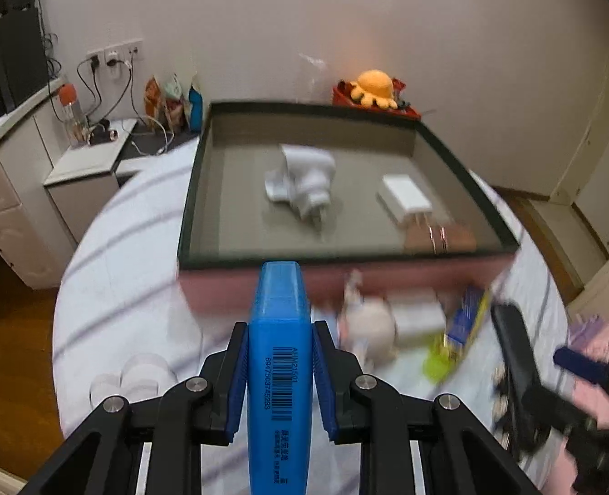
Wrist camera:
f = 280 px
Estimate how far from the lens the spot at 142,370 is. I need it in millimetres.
146
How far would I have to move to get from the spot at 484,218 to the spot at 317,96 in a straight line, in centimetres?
103.8
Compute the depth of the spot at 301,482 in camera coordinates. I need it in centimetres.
8.1
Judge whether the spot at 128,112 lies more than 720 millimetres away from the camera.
yes
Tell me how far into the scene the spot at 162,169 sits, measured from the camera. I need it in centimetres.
28.3
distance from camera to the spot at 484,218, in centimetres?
24.8
